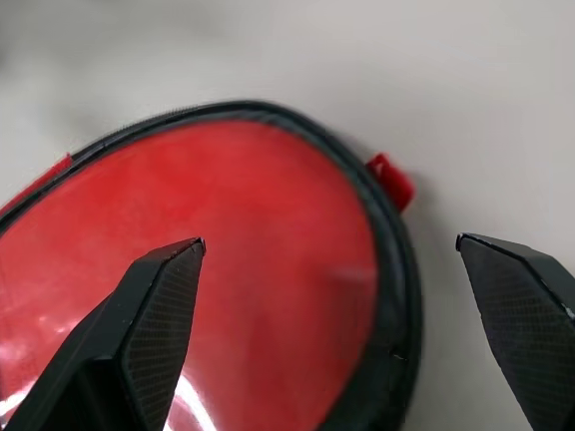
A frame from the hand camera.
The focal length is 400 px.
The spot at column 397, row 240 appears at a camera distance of 12.9 centimeters.
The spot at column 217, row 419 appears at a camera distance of 11.0 centimeters.
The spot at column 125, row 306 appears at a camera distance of 6.6 centimeters.
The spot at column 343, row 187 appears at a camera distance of 14.1 centimeters.
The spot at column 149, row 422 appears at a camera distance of 6.6 centimeters.
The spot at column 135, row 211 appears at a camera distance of 16.4 centimeters.
